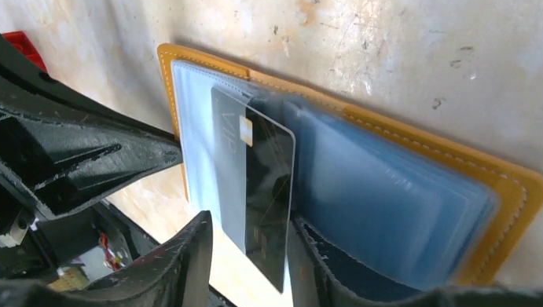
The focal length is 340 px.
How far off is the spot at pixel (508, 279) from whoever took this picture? 101 millimetres.
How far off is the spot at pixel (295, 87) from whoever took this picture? 127 millimetres.
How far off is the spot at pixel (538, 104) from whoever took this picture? 81 millimetres.
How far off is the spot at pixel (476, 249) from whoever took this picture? 99 millimetres.
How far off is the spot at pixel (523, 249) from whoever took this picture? 95 millimetres.
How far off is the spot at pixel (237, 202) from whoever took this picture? 163 millimetres.
